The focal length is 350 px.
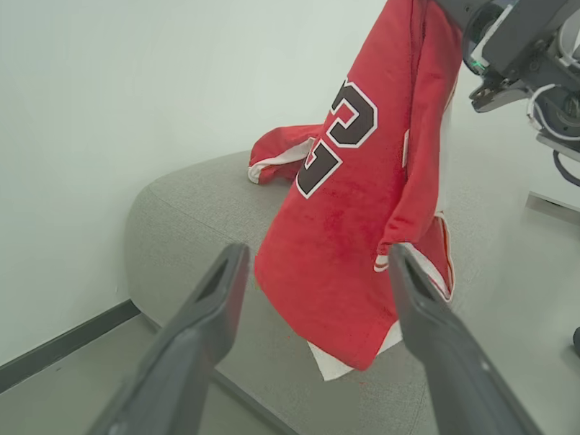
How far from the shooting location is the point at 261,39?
778mm

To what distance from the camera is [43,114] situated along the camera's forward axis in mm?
511

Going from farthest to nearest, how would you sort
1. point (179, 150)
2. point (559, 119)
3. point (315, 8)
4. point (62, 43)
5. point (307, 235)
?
point (315, 8)
point (179, 150)
point (62, 43)
point (307, 235)
point (559, 119)

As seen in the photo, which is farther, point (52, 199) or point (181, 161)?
point (181, 161)

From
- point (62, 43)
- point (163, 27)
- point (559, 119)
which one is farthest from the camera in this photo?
point (163, 27)

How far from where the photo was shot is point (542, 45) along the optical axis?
0.700 feet

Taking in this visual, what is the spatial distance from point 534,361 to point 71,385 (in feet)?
3.24

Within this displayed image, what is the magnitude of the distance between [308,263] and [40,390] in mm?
583

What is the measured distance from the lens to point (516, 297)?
981mm

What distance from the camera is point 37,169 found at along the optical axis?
1.734 ft

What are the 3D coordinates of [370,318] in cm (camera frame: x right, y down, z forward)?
(7.9, 9.9, 33.0)

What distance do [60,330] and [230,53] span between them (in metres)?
0.62

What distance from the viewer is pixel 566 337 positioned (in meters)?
0.85

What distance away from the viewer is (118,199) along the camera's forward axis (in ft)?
2.14

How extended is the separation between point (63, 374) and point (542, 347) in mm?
1068

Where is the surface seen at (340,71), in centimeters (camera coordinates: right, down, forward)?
(15.3, -43.3, 106.0)

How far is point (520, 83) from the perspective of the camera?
0.777 ft

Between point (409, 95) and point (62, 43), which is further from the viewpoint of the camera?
point (62, 43)

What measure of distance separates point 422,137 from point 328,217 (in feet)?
0.34

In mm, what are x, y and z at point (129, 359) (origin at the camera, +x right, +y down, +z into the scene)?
(-312, 276, 679)

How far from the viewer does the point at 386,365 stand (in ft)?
1.26

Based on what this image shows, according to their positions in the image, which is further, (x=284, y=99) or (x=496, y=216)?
(x=284, y=99)

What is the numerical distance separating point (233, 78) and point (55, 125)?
360 mm
